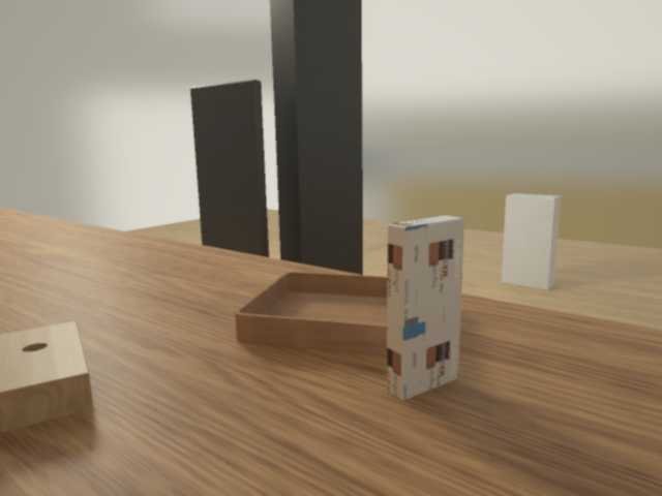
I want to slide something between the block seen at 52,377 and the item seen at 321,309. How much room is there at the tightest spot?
99 mm.
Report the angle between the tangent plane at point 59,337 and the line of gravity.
90 degrees.
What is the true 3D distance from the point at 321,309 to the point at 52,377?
207 mm.
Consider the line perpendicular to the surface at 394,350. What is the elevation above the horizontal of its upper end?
0 degrees.
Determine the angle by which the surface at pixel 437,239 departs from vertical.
0 degrees.
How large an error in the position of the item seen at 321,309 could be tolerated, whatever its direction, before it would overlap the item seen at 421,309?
20 mm.
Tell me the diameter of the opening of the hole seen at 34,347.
14 mm.
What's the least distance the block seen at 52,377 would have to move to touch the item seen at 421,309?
162 mm.
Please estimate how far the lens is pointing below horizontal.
12 degrees.
